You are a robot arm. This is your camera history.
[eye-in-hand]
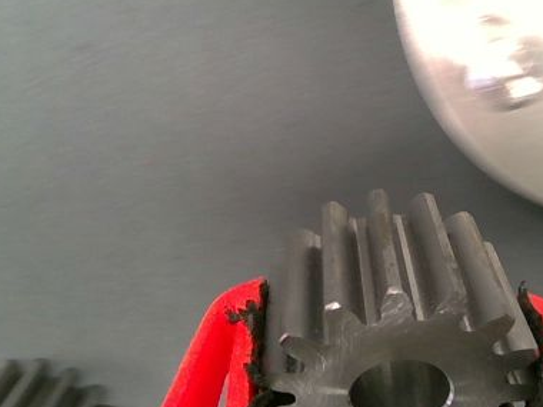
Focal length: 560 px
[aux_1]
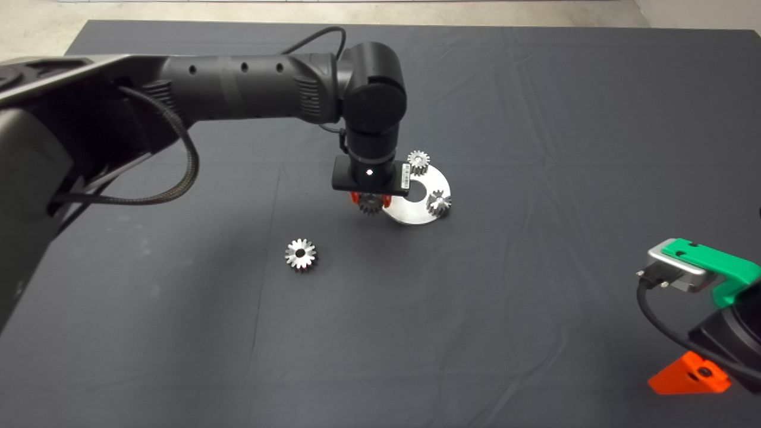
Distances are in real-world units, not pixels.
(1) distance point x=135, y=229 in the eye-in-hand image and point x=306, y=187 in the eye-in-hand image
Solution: approximately 5.2 cm
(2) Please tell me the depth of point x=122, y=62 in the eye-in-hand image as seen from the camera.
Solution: approximately 14.5 cm
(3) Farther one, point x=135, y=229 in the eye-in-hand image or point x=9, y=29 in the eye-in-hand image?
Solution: point x=135, y=229 in the eye-in-hand image
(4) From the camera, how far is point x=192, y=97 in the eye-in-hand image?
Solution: approximately 14.7 cm
